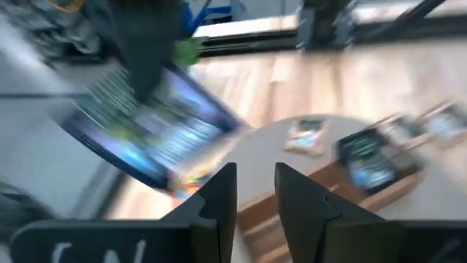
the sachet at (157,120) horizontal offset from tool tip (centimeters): 5.1 left
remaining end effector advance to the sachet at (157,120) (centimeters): 2.2
